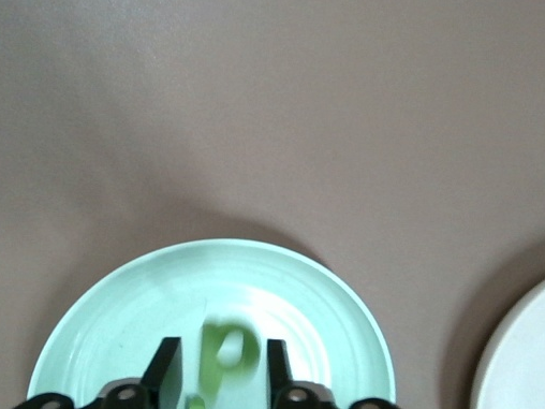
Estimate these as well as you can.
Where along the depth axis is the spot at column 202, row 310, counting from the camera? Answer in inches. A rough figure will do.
9in
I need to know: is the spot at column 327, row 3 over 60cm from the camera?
No
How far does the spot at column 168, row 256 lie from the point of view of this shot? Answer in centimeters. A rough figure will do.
21cm
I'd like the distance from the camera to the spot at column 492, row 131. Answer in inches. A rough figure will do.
10in
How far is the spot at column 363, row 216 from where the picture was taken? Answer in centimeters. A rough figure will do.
25cm
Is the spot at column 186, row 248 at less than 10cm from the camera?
No
